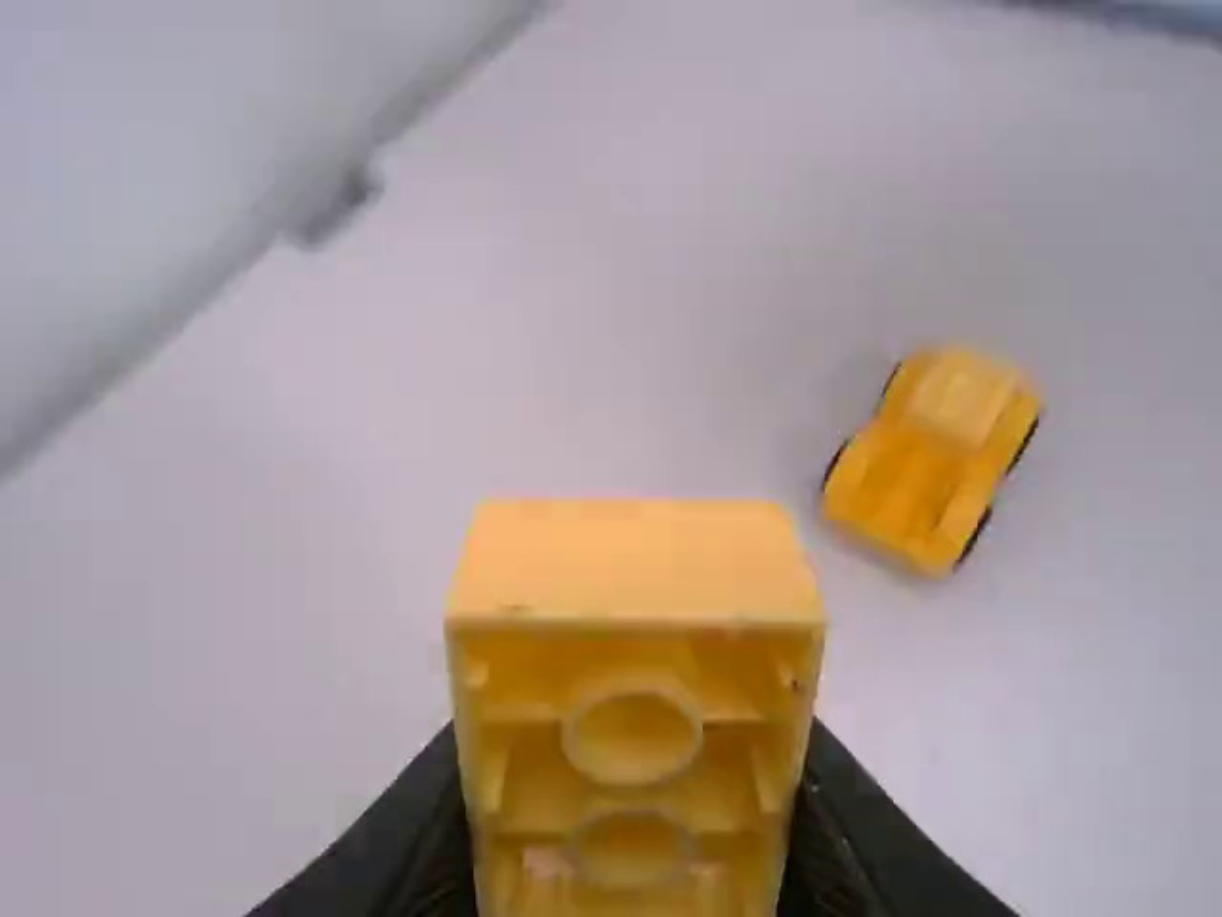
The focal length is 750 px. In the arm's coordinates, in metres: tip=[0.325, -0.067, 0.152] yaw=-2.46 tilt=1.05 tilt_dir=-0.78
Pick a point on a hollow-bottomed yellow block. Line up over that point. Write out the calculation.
Hollow-bottomed yellow block: pixel (640, 562)
Going straight down, the gripper lands at: (631, 736)
Gap right in the picture ≈ 0.007 m
Gap up in the picture ≈ 0.009 m
Picture right, in the arm's axes = (cos(yaw), sin(yaw)) = (cos(-2.46), sin(-2.46)) = (-0.777, -0.630)
Picture up, in the arm's axes = (-sin(yaw), cos(yaw)) = (0.630, -0.777)
Move = gap right · picture right + gap up · picture up = 0.007 · (-0.777, -0.630) + 0.009 · (0.630, -0.777) = (0.000, -0.011) m
Goal = tip + move = (0.325, -0.067) + (0.000, -0.011) = (0.325, -0.078) m
Length of the move = √(0.000² + (-0.011)²) = 0.011 m
Lined up before the move (within 0.02 m)? 0.011 < 0.02, so yes
